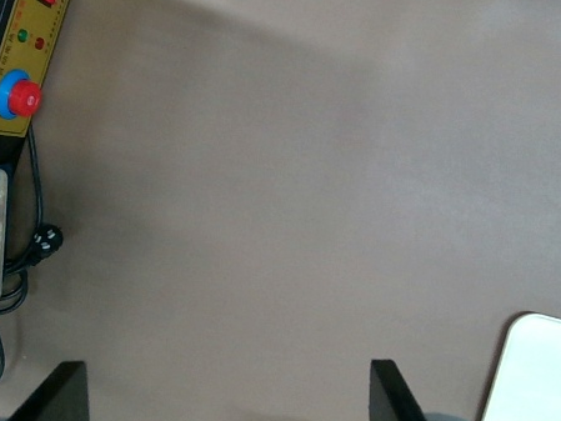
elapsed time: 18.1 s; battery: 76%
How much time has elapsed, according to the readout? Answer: 18.1 s
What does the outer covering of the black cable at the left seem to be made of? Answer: Plastic or rubber
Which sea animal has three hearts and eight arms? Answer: An octopus has three hearts and eight arms.
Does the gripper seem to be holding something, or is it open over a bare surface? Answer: Open over a bare surface
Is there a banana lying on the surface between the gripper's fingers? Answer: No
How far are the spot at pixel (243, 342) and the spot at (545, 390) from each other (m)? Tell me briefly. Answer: Best guess: 0.382m.
